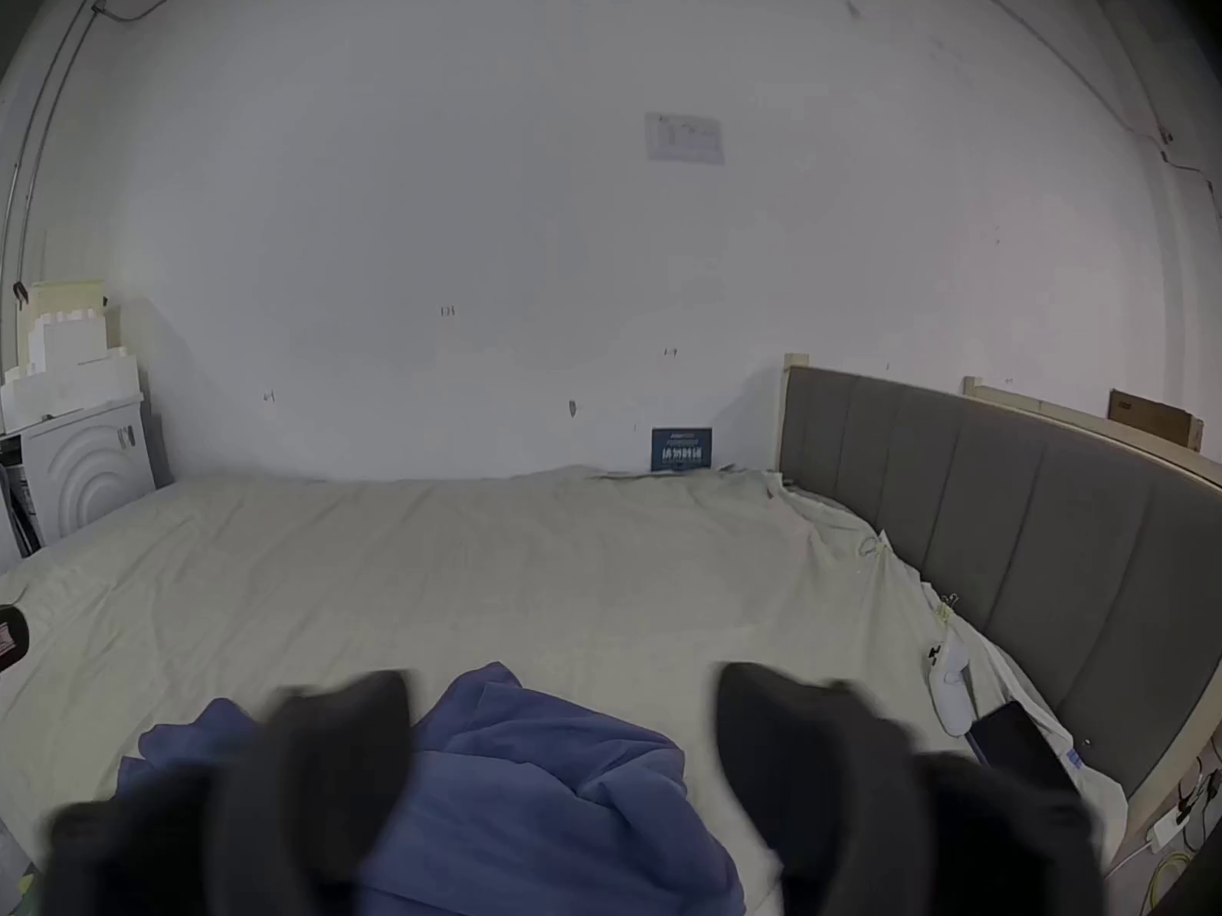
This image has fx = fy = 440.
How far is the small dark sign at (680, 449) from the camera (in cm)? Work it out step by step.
Physical size ≈ 17.5 cm
Edge pixels: (652, 450), (711, 449)
Size in the image = sqrt((711 - 652)^2 + (450 - 449)^2) = 59 px
Distance = focal length * physical size / size in the image = 440 * 17.5 / 59 = 130.5 cm
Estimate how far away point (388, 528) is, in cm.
82.6
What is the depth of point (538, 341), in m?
1.134
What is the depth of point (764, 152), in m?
0.951
